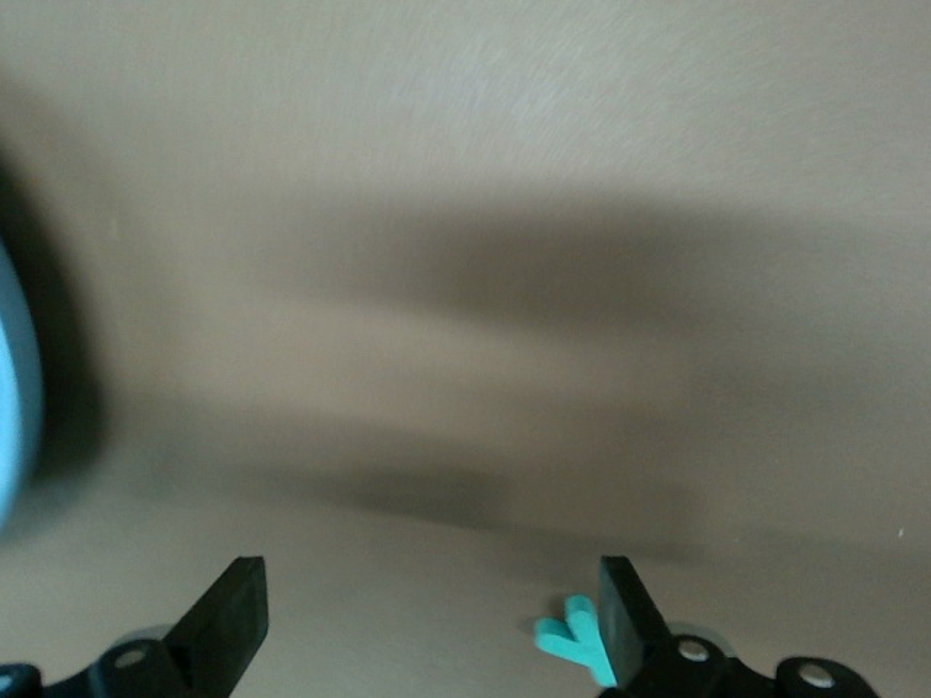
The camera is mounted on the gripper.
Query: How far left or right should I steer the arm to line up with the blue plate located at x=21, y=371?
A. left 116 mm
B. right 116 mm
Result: A. left 116 mm
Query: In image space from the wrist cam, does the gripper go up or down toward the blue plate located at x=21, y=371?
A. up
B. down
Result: A. up
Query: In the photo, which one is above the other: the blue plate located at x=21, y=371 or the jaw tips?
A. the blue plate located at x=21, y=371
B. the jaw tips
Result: A. the blue plate located at x=21, y=371
